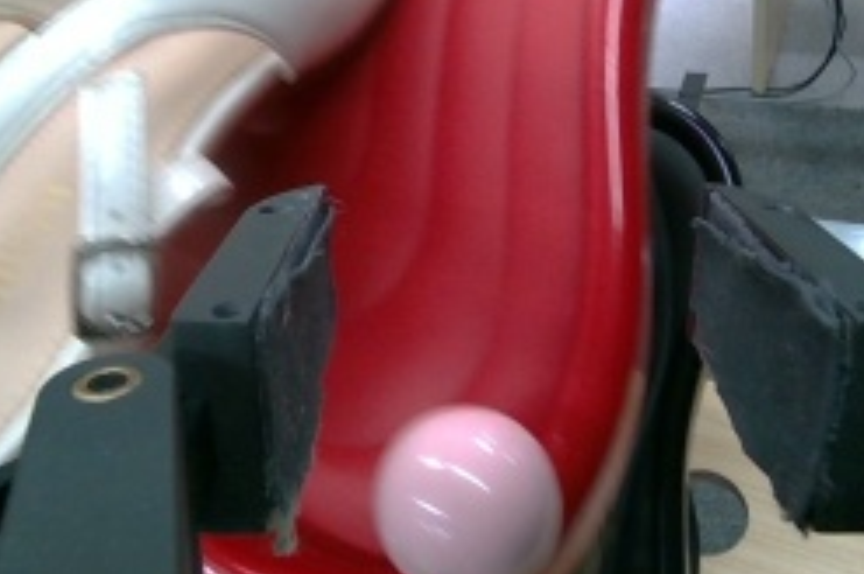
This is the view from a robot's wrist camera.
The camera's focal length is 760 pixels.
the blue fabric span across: not visible
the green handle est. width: can't see any green handle
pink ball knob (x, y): (466, 502)
